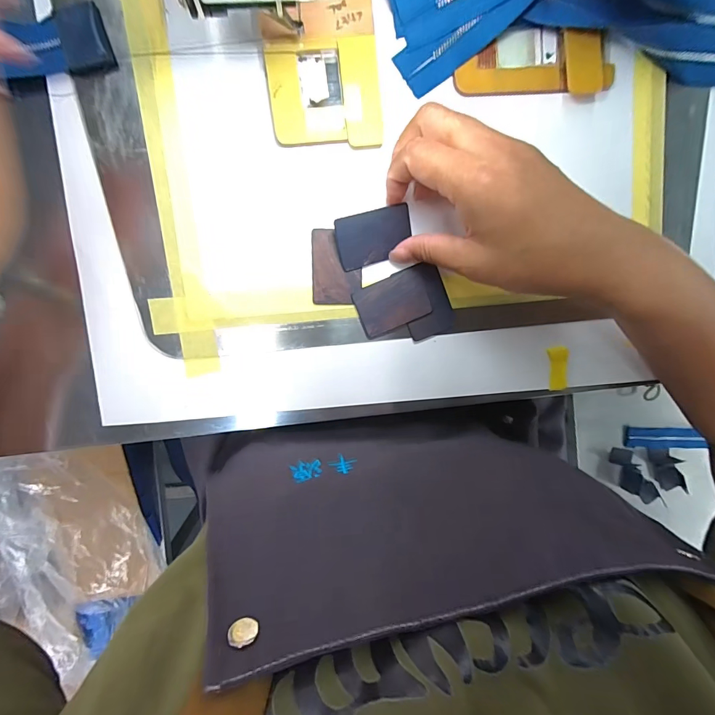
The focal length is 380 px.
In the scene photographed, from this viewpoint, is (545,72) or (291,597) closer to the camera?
(291,597)

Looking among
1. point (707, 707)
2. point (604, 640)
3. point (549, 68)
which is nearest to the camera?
point (707, 707)

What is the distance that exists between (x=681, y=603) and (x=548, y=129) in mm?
295

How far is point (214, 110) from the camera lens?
0.244m

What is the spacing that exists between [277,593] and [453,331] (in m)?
0.200

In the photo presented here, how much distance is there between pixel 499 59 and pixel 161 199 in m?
0.248

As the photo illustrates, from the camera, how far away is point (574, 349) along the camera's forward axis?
29.0 cm

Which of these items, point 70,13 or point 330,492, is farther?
point 70,13

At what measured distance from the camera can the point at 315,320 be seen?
0.273 meters

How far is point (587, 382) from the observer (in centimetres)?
29.5

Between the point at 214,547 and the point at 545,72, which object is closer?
the point at 214,547

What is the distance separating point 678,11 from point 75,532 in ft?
2.209

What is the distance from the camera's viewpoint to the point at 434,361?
0.281 meters

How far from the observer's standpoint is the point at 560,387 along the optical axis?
293 mm

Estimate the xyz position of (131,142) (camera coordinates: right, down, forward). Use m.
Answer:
(-0.144, -0.138, 0.240)

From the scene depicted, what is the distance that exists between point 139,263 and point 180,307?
0.038 meters

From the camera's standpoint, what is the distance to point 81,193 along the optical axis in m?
0.242

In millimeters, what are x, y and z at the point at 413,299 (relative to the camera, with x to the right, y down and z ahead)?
(40, -42, 269)

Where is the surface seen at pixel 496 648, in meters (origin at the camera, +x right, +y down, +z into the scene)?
(0.057, 0.119, 0.153)

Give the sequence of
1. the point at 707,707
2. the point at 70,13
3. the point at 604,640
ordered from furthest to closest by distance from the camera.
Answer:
the point at 70,13
the point at 604,640
the point at 707,707

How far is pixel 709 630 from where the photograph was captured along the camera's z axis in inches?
6.62

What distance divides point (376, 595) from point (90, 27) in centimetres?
35.2

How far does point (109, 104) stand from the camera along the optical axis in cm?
23.6
